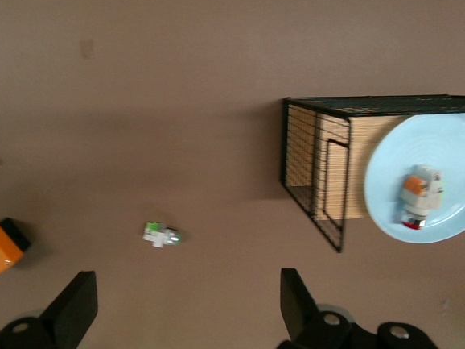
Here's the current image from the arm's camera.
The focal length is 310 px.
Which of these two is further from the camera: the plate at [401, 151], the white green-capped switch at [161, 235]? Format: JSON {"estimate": "white green-capped switch"}
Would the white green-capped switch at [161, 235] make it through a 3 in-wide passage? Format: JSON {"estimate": true}
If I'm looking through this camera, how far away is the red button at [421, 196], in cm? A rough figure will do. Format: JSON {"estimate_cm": 40}
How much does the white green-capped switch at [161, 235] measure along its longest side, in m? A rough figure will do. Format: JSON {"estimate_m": 0.07}
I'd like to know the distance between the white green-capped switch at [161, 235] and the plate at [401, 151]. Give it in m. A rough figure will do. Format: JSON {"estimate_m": 0.40}
